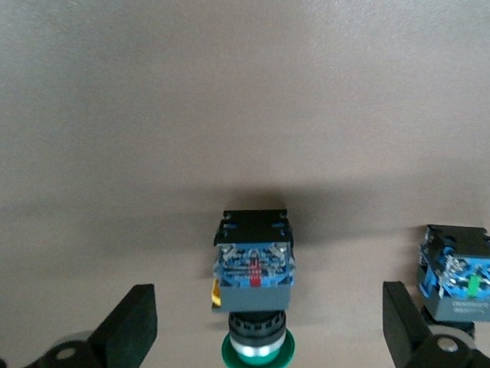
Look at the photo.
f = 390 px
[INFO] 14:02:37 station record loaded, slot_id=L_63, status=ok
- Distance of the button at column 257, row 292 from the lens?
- 17.6 centimeters
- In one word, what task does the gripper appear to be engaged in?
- Grasping
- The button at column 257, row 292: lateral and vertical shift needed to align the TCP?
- 0.6 centimeters left, 0.7 centimeters down
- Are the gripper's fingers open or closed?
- The gripper's fingers are open.
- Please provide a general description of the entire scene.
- The photo looks onto a plain, greyish-beige surface with soft shadows. Two components with black, blue and grey housings are visible, one near the lower centre with a green and silver round end, and another at the right edge. Two black gripper fingers extend into view from the bottom of the image.
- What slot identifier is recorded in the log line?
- The slot identifier is L_63.
